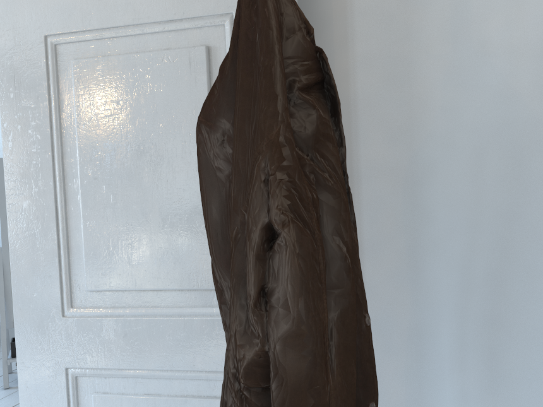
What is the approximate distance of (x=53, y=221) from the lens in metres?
1.22

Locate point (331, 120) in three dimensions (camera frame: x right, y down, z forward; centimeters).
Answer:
(8, -12, 78)

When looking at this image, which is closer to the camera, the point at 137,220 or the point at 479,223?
the point at 479,223

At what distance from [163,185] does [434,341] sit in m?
0.64

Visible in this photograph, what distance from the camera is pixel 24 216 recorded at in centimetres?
124

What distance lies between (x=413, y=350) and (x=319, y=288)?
538 mm

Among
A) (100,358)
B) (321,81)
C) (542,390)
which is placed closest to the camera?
(321,81)

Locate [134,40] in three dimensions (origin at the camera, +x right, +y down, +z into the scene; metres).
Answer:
(-0.28, -0.34, 1.18)

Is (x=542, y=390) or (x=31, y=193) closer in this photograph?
(x=542, y=390)

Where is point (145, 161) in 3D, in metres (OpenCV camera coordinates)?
(-0.26, -0.09, 1.17)

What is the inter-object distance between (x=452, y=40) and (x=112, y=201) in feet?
2.50

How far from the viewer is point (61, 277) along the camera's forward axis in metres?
1.22

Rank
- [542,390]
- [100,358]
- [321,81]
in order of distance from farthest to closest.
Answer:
1. [100,358]
2. [542,390]
3. [321,81]

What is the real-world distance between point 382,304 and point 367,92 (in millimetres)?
435

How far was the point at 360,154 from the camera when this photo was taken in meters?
1.15

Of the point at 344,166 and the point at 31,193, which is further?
the point at 31,193

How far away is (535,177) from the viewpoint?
42.1 inches

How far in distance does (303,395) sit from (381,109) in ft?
2.17

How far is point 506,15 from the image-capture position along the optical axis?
1.08m

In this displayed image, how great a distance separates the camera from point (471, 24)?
43.1 inches

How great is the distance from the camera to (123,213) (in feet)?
3.88

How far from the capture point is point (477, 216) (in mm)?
1095

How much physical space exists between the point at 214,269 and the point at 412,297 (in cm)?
49
